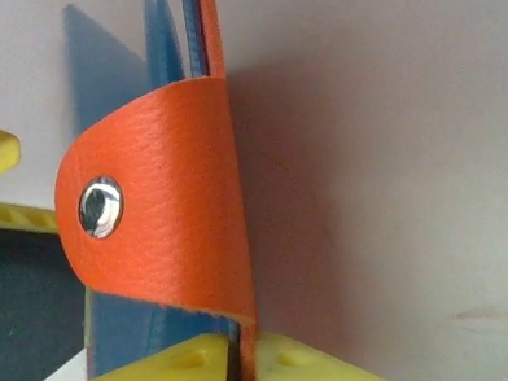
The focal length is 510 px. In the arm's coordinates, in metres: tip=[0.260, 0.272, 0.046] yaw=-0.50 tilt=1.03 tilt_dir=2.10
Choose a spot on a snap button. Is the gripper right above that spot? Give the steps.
Snap button: at (97, 206)
Going straight down, the gripper lands at: (371, 327)
Gap right in the picture ~ -0.005 m
Gap up in the picture ~ 0.028 m
Picture right, in the arm's axes = (cos(yaw), sin(yaw)) = (cos(-0.50), sin(-0.50)) = (0.878, -0.479)
Picture up, in the arm's axes = (-sin(yaw), cos(yaw)) = (0.479, 0.878)
Move = gap right * picture right + gap up * picture up = -0.005 * (0.878, -0.479) + 0.028 * (0.479, 0.878) = (0.009, 0.027) m
Target = tip + move = (0.260, 0.272) + (0.009, 0.027) = (0.269, 0.299) m
Length of the move = sqrt(0.009**2 + 0.027**2) = 0.028 m
Lined up (within 0.02 m)? 0.028 >= 0.02, so no
